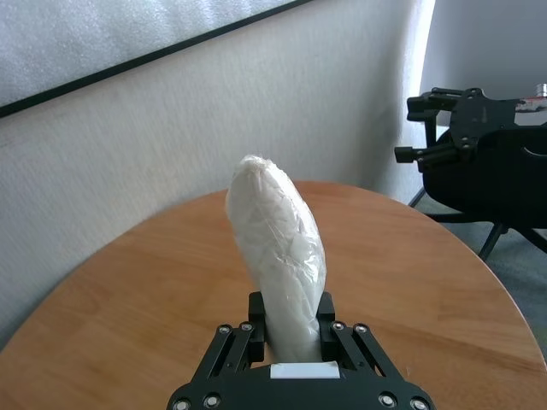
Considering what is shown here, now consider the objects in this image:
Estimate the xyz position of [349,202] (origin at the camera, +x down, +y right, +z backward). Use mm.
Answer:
(-9, 122, -513)

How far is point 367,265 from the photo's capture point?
1.342 ft

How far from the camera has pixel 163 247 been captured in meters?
0.526

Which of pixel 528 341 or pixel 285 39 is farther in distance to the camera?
pixel 285 39

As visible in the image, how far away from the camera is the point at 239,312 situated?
0.394 metres

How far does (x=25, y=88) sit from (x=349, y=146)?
849mm

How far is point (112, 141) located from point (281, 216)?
0.454 metres

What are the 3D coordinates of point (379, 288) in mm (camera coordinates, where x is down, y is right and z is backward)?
(90, 124, -378)

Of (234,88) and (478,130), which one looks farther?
(234,88)

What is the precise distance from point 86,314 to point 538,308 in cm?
137.2

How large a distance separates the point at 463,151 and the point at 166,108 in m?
0.459

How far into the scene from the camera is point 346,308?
1.201 ft

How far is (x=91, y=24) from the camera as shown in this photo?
44.0cm

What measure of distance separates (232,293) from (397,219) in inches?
9.63

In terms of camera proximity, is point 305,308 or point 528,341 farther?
point 528,341

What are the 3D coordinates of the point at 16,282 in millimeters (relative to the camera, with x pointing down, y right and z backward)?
(107, -366, -481)

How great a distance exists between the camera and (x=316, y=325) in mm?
148

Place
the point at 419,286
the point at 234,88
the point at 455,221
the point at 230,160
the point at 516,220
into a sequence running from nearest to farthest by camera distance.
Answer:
1. the point at 419,286
2. the point at 234,88
3. the point at 230,160
4. the point at 516,220
5. the point at 455,221

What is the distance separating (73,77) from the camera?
0.444 m

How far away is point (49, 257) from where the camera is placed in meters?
0.505

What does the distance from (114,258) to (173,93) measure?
0.959 ft

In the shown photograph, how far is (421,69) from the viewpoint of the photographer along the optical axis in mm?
1281

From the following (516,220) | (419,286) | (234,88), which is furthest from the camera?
(516,220)
